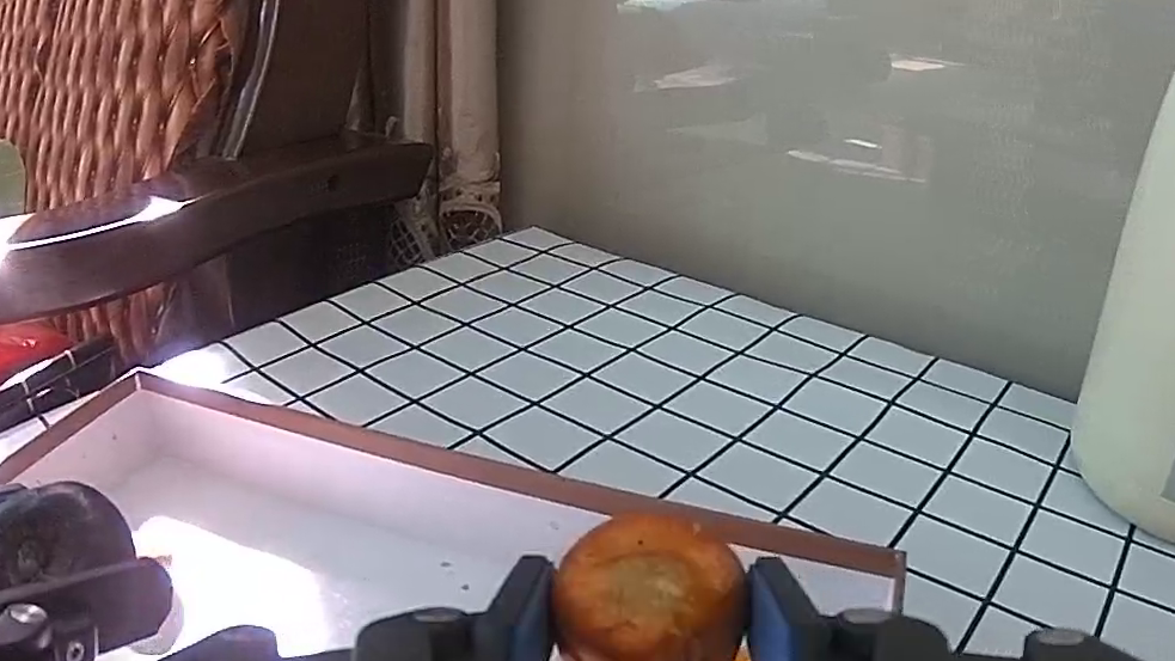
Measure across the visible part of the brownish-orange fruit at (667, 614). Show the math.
Real span ≈ 2.7 cm
Edge pixels: (555, 614), (745, 614)
Span in pixels = 745 - 555 = 190 px
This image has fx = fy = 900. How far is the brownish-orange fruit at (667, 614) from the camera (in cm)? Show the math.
Depth = focal length * real span / span in pixels = 900 * 2.7 / 190 = 12.8 cm
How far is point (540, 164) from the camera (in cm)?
69.9
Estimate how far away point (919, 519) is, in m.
0.371
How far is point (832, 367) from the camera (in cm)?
49.6
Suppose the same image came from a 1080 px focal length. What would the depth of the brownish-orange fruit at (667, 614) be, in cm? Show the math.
Depth = focal length * real span / span in pixels = 1080 * 2.7 / 190 = 15.3 cm
